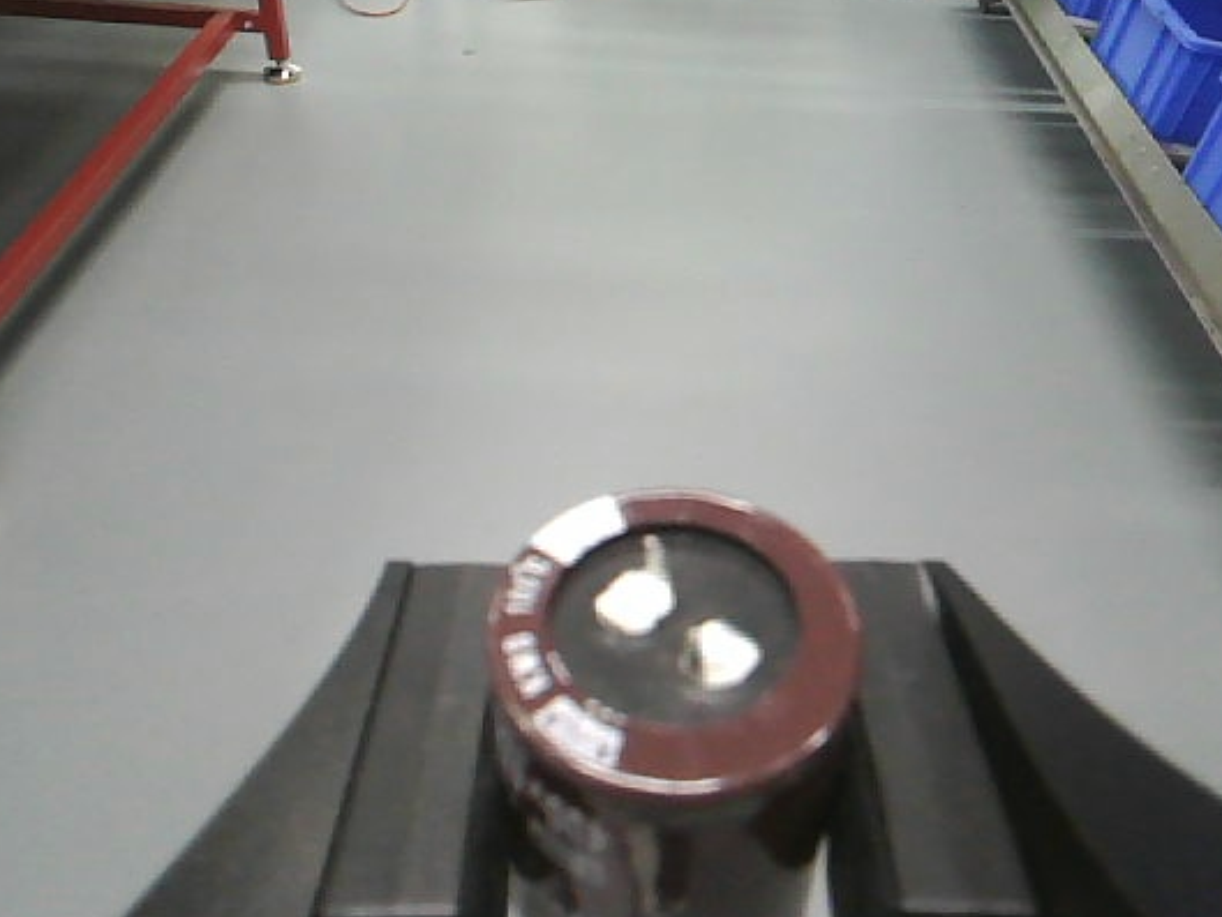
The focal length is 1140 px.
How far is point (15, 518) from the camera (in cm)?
149.5
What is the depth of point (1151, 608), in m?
1.464
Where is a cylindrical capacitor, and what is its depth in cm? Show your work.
Pixel: (673, 638)
Edges: (497, 709), (848, 709)
Apparent size = 848 - 497 = 351 px
Physical size ≈ 2.9 cm
Depth = focal length × physical size / apparent size = 1140 × 2.9 / 351 = 9.4 cm
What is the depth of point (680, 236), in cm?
209.5
